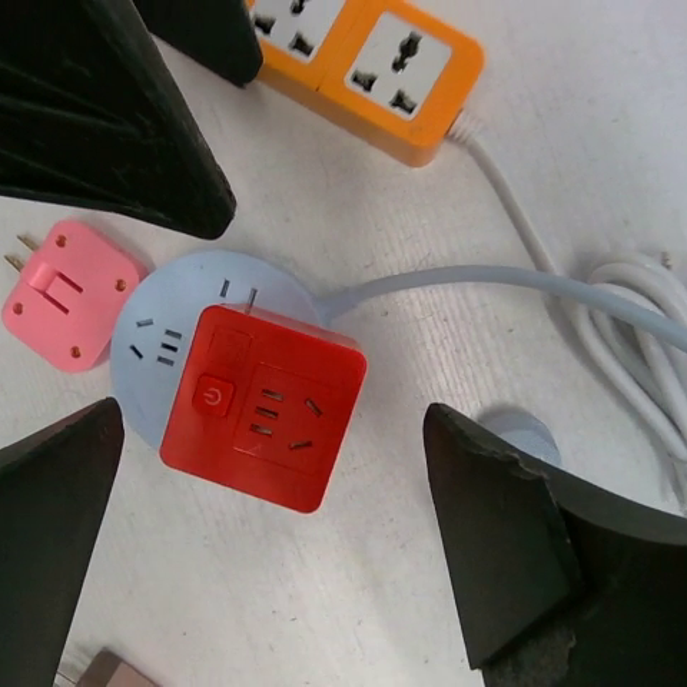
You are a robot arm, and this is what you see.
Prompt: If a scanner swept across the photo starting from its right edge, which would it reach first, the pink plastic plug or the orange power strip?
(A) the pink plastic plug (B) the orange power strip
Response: (B) the orange power strip

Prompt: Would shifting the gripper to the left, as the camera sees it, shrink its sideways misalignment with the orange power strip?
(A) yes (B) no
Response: (B) no

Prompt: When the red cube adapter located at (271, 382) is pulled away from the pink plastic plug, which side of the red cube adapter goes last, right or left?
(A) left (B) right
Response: (A) left

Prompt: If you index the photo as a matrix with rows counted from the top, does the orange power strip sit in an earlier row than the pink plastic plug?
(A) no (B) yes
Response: (B) yes

